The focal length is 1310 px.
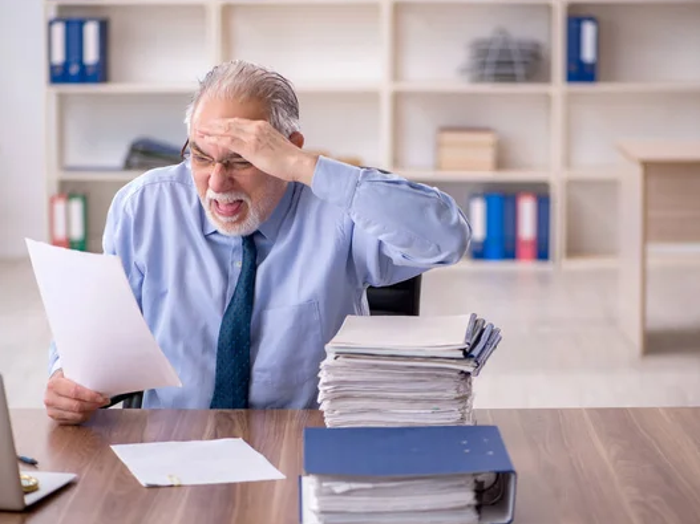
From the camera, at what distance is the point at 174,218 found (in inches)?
91.7

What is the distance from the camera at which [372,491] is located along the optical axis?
60.6 inches

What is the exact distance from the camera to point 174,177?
2.38 metres

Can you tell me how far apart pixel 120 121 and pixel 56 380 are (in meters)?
5.06

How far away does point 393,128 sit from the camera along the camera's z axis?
22.5 feet

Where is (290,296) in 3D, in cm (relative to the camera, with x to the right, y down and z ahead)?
(-10, 6, 227)

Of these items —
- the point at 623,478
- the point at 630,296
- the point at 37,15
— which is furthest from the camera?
the point at 37,15

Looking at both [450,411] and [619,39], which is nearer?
[450,411]

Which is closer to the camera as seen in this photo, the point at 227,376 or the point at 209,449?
the point at 209,449

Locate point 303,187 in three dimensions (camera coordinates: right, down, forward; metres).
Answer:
(-0.08, -0.13, 2.32)

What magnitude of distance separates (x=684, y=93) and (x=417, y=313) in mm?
4472

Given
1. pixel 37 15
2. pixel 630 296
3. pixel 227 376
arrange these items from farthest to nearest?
pixel 37 15, pixel 630 296, pixel 227 376

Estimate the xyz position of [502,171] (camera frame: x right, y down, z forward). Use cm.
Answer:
(77, -45, 660)

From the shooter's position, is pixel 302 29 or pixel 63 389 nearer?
pixel 63 389

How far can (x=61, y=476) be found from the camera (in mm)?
1766

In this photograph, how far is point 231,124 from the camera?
6.89 ft

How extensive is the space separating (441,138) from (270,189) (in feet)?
14.6

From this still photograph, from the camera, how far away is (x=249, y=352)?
7.28ft

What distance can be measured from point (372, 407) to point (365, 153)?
5150 millimetres

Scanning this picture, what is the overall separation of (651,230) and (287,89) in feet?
9.06

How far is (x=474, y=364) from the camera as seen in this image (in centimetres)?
181

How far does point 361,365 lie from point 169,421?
378 millimetres

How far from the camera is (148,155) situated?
668 centimetres
